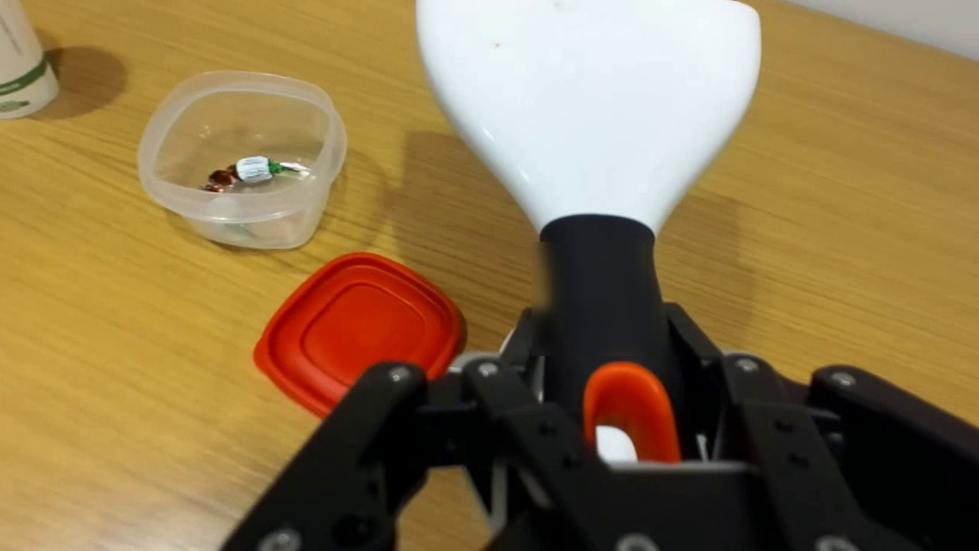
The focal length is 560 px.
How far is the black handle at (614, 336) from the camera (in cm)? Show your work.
Actual span ≈ 3.1 cm
Endpoints: (549, 343), (668, 331)
Span in the image = √((668 - 549)² + (343 - 331)²) = 120 px
Distance from the camera = focal length × actual span / span in the image = 560 × 3.1 / 120 = 14.5 cm
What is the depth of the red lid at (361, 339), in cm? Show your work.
Actual span ≈ 11.1 cm
Endpoints: (306, 407), (416, 274)
Span in the image = √((416 - 306)² + (407 - 274)²) = 173 px
Distance from the camera = focal length × actual span / span in the image = 560 × 11.1 / 173 = 35.9 cm
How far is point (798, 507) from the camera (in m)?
0.076
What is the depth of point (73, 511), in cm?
29.7
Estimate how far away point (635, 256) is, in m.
0.158
